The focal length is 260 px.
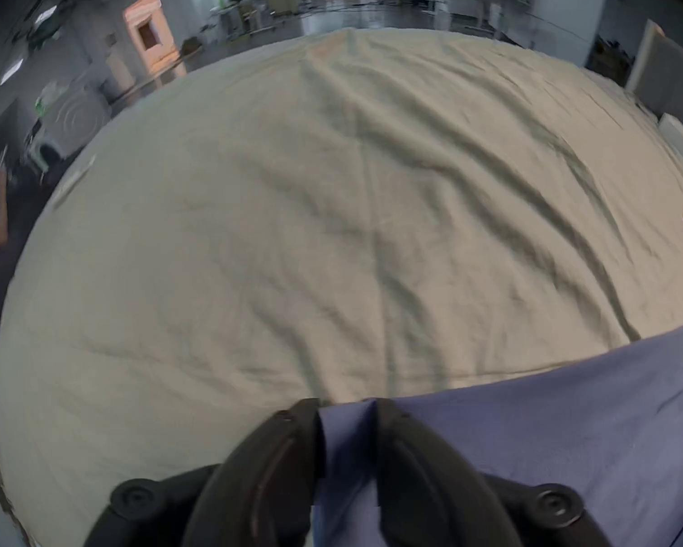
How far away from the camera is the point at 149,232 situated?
7.01 inches

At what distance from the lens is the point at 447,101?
0.695 feet

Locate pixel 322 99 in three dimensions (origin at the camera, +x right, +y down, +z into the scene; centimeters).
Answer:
(-2.2, -18.4, 23.3)

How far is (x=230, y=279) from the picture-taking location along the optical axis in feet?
0.465

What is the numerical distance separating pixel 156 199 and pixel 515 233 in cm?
29.3

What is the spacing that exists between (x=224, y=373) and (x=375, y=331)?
0.261 ft

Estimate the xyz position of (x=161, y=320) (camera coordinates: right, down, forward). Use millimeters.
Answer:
(-116, 28, 137)

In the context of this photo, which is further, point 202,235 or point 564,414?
point 202,235

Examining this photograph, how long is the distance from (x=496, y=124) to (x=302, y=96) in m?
0.205

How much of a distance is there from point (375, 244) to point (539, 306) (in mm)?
96

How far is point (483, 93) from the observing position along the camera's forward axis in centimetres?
22.3

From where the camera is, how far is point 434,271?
0.415 ft

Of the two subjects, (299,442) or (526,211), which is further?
(526,211)

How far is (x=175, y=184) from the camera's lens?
20.3cm

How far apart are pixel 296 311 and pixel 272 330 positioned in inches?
0.61

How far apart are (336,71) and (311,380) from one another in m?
0.362

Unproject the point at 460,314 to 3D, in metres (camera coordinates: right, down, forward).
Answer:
(0.057, 0.019, 0.114)

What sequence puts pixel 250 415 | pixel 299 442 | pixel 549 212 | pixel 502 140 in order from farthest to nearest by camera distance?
pixel 502 140 → pixel 549 212 → pixel 250 415 → pixel 299 442

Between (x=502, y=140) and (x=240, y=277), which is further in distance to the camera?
(x=502, y=140)

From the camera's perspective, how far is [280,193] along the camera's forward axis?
0.168 metres

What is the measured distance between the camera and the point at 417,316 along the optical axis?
0.117 metres

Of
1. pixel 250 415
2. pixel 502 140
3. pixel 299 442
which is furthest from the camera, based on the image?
pixel 502 140

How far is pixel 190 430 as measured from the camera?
0.341ft
